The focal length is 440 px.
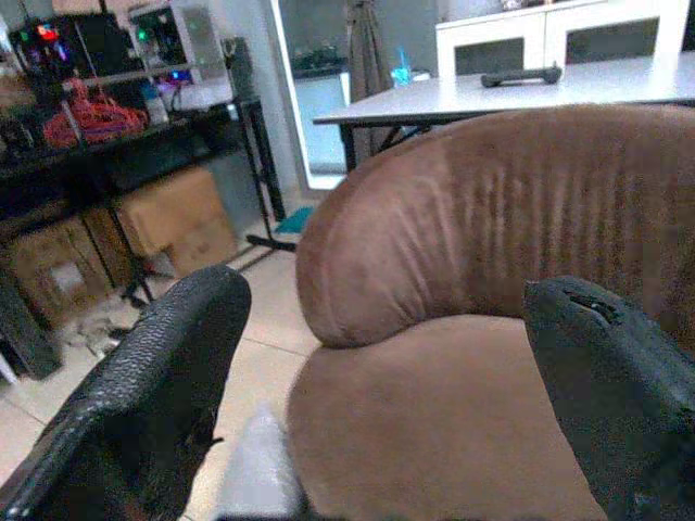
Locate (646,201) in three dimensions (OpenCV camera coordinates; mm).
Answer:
(450, -88, 671)

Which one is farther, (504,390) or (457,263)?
(457,263)

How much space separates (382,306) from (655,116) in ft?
1.763

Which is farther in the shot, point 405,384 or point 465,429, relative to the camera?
point 405,384

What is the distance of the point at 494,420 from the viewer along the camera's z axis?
601 mm

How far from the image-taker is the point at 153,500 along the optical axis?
0.223ft

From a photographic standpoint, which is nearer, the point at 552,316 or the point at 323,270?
the point at 552,316

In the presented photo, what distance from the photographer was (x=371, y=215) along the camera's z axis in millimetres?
792

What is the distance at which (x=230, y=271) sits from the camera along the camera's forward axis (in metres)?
0.096

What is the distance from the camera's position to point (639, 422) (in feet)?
0.209

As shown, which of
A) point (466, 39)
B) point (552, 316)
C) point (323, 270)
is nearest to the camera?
point (552, 316)

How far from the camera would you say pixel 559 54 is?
1.346m

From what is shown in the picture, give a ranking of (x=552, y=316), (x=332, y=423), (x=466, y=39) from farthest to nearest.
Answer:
(x=466, y=39) → (x=332, y=423) → (x=552, y=316)

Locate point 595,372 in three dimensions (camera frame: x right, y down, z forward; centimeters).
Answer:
(4.0, 1.9, 7.2)

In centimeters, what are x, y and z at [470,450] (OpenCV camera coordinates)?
(15.3, 24.6, 56.6)

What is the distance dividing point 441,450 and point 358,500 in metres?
0.122

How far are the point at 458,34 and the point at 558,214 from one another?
0.964m

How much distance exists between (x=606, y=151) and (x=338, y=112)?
679 mm

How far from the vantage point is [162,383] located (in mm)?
63

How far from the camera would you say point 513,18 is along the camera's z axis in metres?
1.355

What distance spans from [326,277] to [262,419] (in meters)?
0.262

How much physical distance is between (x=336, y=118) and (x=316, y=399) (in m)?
0.701

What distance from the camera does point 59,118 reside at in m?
1.416
